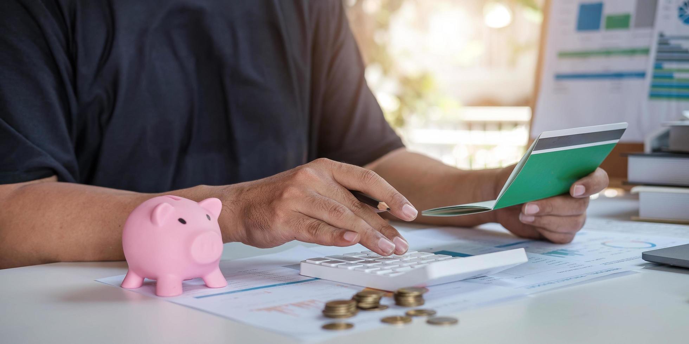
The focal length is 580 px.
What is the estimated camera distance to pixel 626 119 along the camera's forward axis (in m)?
1.58

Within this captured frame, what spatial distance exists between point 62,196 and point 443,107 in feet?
14.2

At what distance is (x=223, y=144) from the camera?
1204 mm

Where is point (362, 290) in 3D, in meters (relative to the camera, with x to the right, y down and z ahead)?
(0.02, 0.12, 0.56)

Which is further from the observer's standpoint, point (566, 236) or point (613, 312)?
point (566, 236)

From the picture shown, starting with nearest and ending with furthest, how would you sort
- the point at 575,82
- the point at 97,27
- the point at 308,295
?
the point at 308,295, the point at 97,27, the point at 575,82

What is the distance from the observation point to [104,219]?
2.49ft

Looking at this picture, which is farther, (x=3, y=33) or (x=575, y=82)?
(x=575, y=82)

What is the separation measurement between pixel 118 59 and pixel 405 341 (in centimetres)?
81

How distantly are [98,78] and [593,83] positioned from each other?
1308 millimetres

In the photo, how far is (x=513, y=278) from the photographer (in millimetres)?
611

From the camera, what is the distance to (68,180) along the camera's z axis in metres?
0.89

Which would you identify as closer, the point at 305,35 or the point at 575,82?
the point at 305,35

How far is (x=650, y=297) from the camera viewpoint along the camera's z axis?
559 millimetres

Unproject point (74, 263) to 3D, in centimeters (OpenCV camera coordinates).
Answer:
(-35, 12, 74)

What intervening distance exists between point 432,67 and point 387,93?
1.46 m

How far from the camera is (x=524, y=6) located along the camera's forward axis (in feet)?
13.4

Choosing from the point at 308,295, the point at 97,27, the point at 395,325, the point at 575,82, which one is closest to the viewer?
the point at 395,325

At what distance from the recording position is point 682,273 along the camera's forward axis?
665mm

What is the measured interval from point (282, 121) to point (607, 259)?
0.74 metres

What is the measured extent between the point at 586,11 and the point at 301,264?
1387mm

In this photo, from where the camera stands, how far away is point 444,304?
51 cm

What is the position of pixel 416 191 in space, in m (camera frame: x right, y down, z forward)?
(0.14, 0.04, 1.14)
